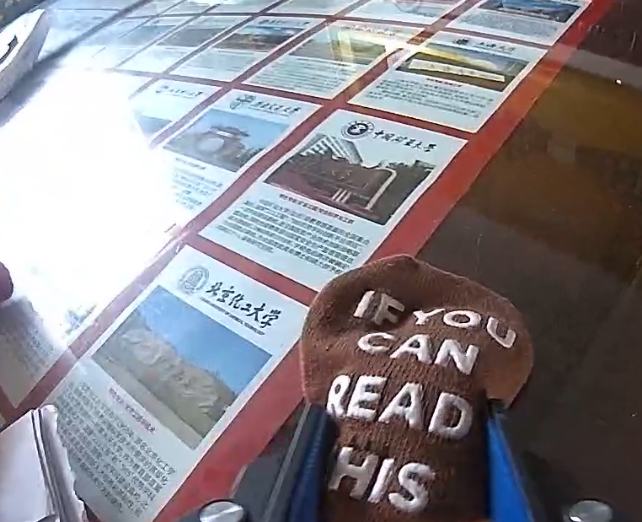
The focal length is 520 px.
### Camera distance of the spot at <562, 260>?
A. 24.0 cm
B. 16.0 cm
B

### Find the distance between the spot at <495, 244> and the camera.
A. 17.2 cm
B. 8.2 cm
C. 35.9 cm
A

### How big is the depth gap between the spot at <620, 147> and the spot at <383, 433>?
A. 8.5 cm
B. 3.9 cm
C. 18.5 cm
A

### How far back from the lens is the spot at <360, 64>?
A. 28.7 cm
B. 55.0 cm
A

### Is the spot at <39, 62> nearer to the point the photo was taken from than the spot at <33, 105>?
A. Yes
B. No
B

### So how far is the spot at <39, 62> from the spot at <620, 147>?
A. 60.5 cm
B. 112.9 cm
A

